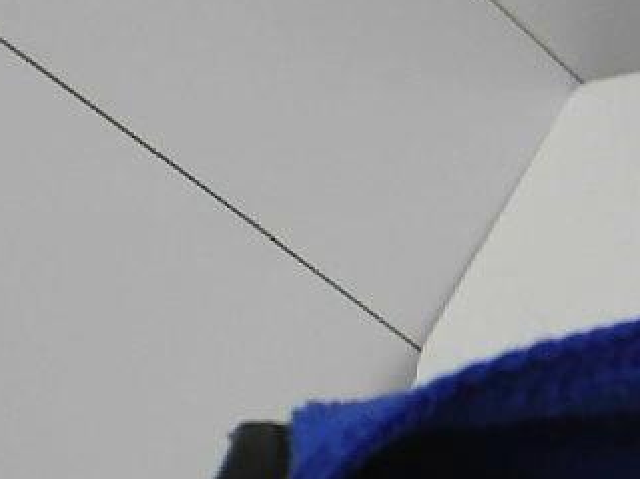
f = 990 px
- When you look at this photo, can you tell me which of the two, the point at <422, 73> or the point at <73, 453>, is positioned farther away from the camera that took it?
A: the point at <422, 73> B: the point at <73, 453>
- A: the point at <422, 73>
- What's the camera's distance to the point at <125, 257>?
A: 76.5 inches B: 38.3 inches
- B: 38.3 inches
- camera to the point at <472, 163> distance pls
A: 25.3 inches B: 44.9 inches
- B: 44.9 inches
- Is the point at <109, 341> nearer the camera than the point at <626, 13> is?
A: Yes B: No
- A: Yes
- In this picture, how far from the camera is the point at <342, 121>?
A: 122.2 inches B: 71.7 inches C: 208.3 inches D: 42.0 inches
- D: 42.0 inches
- Straight-line distance, the point at <109, 341> to the point at <125, 257>?
A: 14.6 inches B: 1.6 inches C: 7.0 inches D: 3.3 inches
- D: 3.3 inches
